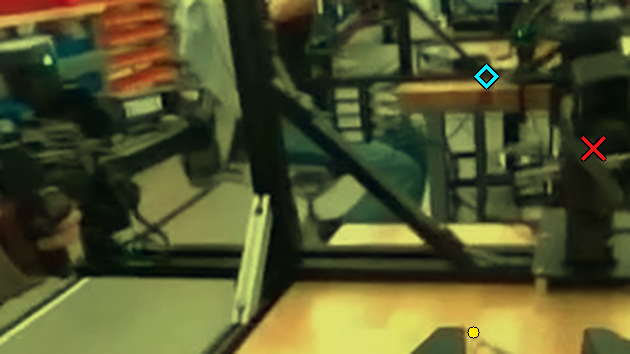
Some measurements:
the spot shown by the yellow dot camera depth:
67.5 centimetres
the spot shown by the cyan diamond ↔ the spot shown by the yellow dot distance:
141.1 centimetres
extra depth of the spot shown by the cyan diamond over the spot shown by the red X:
139.8 centimetres
